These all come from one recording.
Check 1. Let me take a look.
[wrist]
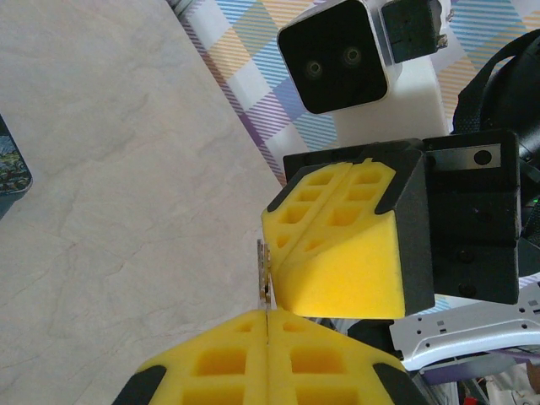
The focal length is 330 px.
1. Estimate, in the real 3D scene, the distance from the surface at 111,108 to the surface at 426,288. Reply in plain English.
Roughly 471 mm.
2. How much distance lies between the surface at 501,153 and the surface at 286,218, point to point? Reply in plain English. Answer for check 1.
Around 88 mm.
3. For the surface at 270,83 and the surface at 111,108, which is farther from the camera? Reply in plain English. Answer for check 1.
The surface at 270,83 is further.
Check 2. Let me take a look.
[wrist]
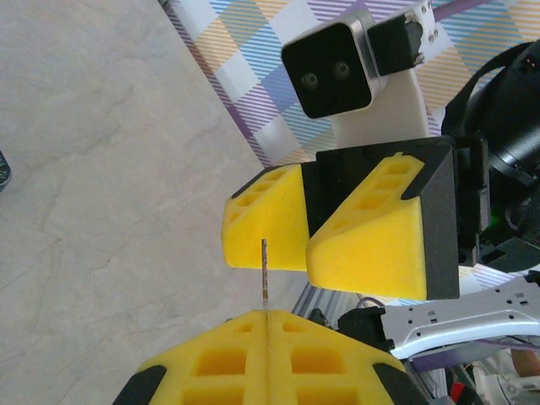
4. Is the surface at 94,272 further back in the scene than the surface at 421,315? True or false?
false
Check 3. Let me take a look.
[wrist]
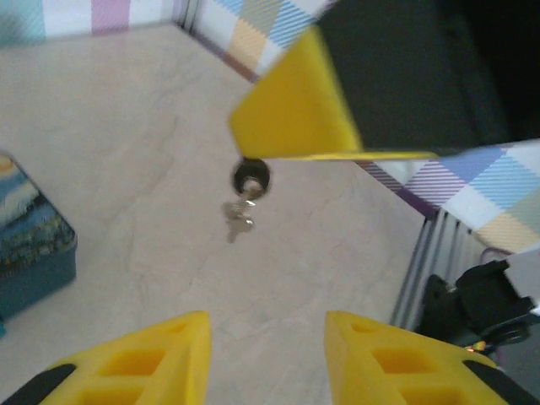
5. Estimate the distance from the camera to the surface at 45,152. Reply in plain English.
Roughly 419 mm.
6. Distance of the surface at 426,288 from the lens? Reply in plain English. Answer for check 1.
Approximately 115 mm.
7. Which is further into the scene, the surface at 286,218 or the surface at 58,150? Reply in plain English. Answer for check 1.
It's the surface at 58,150.
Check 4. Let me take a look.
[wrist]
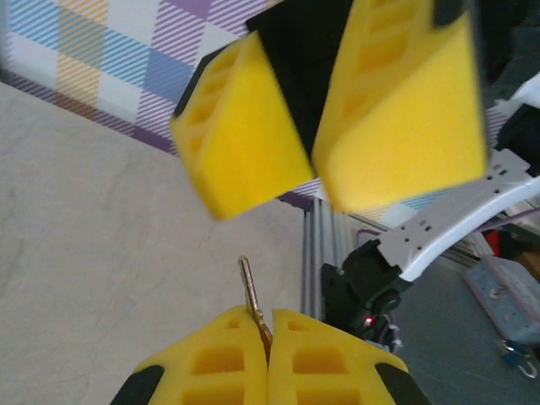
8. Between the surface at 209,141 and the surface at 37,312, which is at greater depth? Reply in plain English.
The surface at 37,312 is more distant.
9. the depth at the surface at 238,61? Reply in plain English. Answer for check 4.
I'd say 104 mm.
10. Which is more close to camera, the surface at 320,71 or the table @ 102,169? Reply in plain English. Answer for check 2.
The surface at 320,71.
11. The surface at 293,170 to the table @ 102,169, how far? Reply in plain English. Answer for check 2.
326 mm or so.
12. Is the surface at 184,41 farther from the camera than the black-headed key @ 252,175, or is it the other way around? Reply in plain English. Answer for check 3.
That's the surface at 184,41.
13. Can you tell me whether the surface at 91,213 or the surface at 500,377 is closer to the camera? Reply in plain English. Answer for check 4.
Looks like the surface at 91,213.
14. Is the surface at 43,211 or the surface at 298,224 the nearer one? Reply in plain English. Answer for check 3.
That would be the surface at 43,211.
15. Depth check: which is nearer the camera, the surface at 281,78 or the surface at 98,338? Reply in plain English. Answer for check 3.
Going with the surface at 281,78.
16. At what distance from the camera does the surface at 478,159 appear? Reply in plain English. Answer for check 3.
I'd say 635 mm.
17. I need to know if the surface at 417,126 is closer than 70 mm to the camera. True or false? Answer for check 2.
false
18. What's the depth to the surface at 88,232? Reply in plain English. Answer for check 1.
It's 354 mm away.
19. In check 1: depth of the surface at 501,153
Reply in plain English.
127 mm, roughly.
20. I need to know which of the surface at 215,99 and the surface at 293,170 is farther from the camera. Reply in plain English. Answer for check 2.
The surface at 215,99 is deeper.
